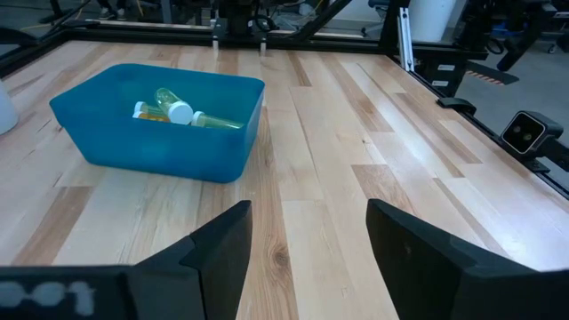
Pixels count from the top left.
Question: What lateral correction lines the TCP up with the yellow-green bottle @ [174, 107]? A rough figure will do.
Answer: Left by 13 cm

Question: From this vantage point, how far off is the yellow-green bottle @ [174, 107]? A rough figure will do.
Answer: 31 cm

